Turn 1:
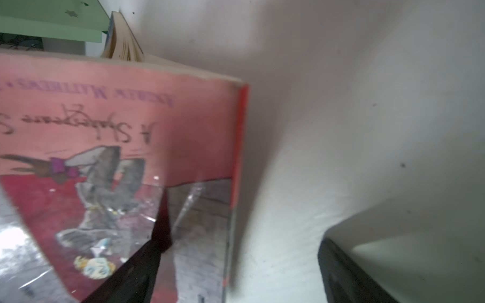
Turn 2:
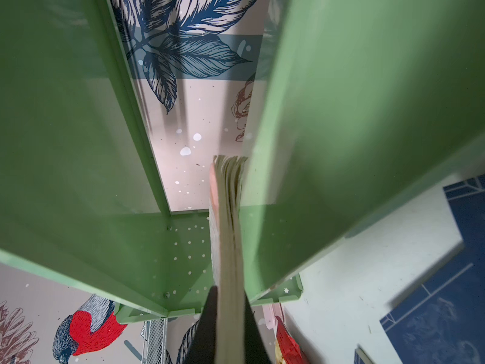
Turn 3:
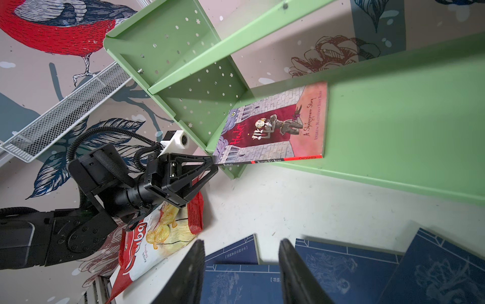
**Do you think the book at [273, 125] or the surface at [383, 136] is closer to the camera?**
the surface at [383, 136]

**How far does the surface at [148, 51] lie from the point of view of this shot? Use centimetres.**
29.9 cm

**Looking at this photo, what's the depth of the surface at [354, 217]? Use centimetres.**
25.5 cm

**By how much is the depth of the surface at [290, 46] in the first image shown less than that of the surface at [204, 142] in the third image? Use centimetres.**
30.0 cm

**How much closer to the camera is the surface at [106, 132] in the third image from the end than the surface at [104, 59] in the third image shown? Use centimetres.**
45.0 cm

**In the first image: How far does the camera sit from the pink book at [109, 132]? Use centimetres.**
7.7 cm

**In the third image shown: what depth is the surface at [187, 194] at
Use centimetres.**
30.1 cm

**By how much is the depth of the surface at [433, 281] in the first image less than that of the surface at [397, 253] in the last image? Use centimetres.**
13.2 cm

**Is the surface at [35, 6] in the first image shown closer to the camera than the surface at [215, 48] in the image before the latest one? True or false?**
true

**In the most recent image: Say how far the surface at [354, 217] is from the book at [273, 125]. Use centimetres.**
17.5 cm

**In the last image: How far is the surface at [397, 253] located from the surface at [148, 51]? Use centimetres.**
46.0 cm

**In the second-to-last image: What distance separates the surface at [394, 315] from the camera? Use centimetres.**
20.9 cm

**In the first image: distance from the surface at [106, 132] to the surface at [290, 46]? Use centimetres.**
8.9 cm

